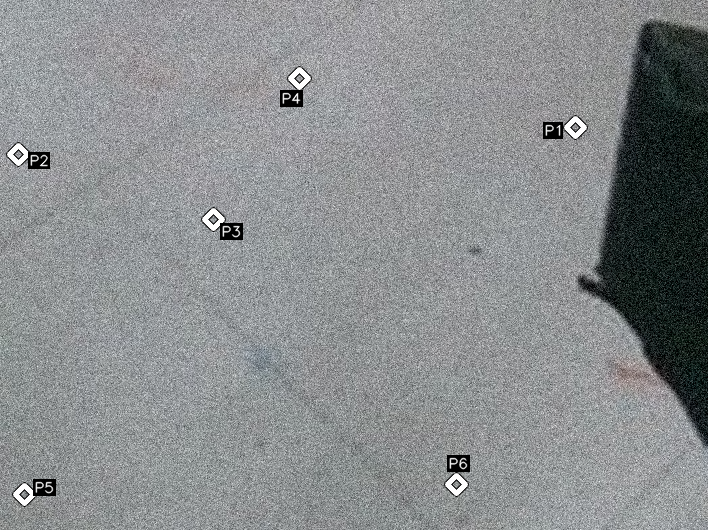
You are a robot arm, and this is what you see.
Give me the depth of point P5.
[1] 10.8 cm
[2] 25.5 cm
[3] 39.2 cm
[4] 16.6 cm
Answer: 4
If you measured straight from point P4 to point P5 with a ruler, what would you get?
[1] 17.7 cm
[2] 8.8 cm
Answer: 2
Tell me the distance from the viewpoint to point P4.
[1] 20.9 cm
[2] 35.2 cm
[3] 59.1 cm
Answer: 1
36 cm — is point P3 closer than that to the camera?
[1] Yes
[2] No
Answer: 1
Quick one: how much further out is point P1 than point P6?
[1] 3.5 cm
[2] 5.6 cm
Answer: 1
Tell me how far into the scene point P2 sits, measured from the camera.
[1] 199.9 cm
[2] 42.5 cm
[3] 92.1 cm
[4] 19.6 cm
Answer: 4
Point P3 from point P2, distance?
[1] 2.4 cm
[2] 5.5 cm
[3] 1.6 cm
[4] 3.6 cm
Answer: 4
